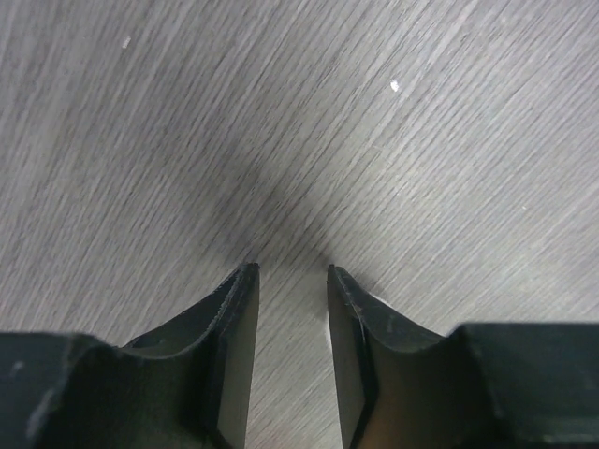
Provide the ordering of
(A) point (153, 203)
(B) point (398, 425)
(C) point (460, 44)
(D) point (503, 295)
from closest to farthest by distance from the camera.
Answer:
(B) point (398, 425)
(C) point (460, 44)
(A) point (153, 203)
(D) point (503, 295)

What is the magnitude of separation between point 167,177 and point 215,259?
3.9 cm

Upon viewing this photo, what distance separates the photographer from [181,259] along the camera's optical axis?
15.3 cm

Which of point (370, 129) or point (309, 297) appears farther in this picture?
point (309, 297)

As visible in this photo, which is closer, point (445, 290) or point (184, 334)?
point (184, 334)

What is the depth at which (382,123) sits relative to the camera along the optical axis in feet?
0.43

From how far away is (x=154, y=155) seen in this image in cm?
13.5

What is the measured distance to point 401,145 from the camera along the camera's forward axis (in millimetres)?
135

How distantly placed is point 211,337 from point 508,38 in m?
0.13

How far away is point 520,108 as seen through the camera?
0.13 metres

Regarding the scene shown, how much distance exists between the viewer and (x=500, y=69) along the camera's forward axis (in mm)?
124

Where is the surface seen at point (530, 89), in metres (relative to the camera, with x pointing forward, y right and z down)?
(0.127, 0.080, -0.048)

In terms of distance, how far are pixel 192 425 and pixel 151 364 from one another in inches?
1.02

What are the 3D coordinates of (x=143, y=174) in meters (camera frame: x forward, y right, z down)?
(0.137, -0.059, -0.020)

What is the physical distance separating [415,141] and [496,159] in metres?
0.03

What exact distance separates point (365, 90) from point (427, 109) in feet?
0.08

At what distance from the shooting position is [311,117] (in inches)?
5.12

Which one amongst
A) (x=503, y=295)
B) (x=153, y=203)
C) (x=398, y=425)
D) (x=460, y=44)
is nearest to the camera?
(x=398, y=425)

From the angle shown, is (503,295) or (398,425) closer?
(398,425)

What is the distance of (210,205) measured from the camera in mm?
143

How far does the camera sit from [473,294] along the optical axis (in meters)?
0.16

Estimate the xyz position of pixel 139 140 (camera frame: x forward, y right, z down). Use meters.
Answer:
(0.132, -0.058, -0.031)

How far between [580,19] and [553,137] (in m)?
0.04
